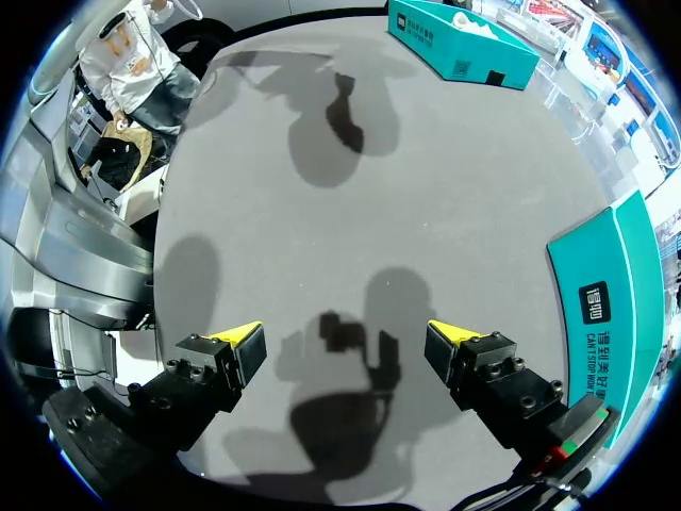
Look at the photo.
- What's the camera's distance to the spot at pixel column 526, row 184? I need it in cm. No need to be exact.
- About 28 cm from the camera.
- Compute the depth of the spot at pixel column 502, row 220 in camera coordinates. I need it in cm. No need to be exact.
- 26 cm, roughly.
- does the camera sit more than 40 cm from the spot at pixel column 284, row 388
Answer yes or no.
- No.
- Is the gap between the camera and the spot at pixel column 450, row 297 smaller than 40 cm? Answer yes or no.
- Yes.
